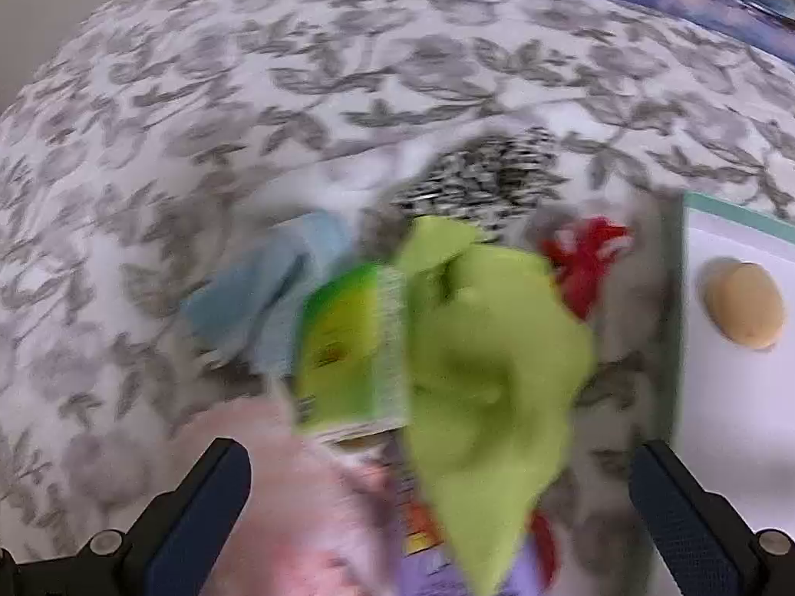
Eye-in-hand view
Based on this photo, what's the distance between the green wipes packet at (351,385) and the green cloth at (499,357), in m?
Around 0.055 m, point to point.
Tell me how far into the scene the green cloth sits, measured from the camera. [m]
The camera is 0.168 m from the green cloth.
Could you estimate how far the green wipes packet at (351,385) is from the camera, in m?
It's 0.171 m away.
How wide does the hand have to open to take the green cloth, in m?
I'd estimate 0.064 m.
